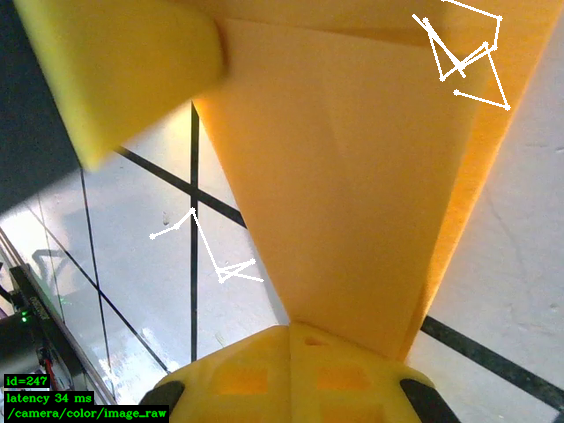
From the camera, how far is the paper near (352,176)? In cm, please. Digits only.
6.8
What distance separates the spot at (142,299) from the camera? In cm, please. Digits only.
16.4
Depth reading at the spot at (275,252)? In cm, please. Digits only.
9.0
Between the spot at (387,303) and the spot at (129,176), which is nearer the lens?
spot at (387,303)
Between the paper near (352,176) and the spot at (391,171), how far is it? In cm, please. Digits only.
0.8
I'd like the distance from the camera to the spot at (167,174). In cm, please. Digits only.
11.9
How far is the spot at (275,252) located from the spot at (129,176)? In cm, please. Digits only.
8.1
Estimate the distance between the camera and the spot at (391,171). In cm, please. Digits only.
6.2
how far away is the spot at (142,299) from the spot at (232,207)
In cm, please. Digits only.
9.4
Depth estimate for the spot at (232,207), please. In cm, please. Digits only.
9.9
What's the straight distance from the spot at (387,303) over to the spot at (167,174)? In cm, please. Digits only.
8.4
